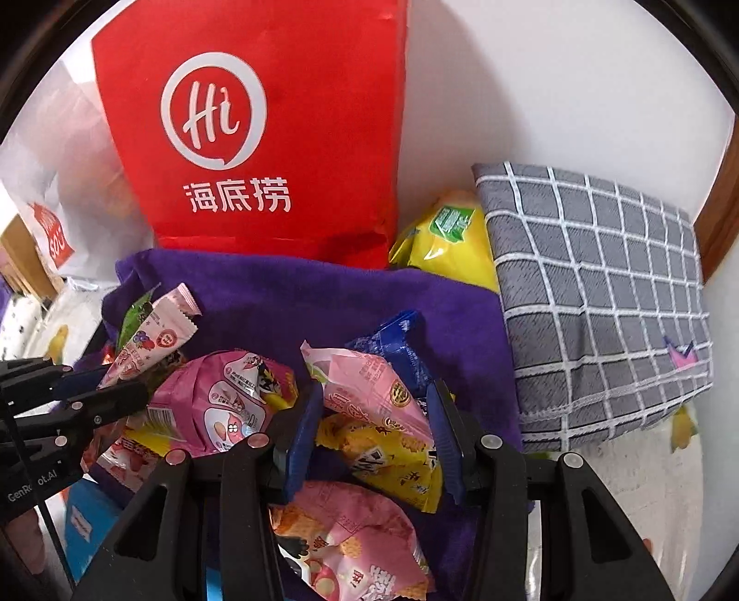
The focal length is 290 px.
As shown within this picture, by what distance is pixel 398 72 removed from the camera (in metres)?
0.108

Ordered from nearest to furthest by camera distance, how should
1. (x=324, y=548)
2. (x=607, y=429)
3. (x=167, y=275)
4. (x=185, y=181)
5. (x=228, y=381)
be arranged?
(x=324, y=548) < (x=228, y=381) < (x=607, y=429) < (x=185, y=181) < (x=167, y=275)

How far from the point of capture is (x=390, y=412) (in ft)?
0.327

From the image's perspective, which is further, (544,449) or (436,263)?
(436,263)

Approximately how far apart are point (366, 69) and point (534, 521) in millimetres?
272

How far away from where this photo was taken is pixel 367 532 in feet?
0.299

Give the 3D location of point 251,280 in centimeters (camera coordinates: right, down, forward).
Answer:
(-10.1, -2.7, 21.4)

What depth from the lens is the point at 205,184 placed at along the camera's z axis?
162 millimetres

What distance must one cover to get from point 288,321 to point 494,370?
14.8cm

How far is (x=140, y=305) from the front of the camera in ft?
0.458

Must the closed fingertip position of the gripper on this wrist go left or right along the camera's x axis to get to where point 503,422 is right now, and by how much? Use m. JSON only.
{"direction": "right", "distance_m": 0.070}

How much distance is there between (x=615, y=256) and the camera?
0.618ft

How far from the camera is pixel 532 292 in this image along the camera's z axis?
170 mm

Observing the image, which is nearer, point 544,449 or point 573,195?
point 544,449

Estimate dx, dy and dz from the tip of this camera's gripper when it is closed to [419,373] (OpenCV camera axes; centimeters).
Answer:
(2.6, -0.1, 4.0)

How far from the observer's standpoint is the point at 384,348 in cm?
17.9

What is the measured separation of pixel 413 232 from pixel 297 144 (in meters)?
0.111

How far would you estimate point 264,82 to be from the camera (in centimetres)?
10.6

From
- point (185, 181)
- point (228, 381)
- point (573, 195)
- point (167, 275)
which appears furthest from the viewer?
point (167, 275)

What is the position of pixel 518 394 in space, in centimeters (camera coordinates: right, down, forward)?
(8.6, 4.8, 15.2)

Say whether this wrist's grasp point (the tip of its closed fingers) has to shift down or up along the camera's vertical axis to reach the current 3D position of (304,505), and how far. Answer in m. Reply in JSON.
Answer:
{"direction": "down", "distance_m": 0.038}

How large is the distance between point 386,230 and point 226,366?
0.452ft

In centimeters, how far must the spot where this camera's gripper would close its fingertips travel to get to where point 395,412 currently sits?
3.0

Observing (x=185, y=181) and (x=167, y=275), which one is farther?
(x=167, y=275)

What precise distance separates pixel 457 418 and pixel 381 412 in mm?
29

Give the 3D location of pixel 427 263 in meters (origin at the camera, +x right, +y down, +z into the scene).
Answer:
(0.039, -0.038, 0.208)

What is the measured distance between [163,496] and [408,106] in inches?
11.55
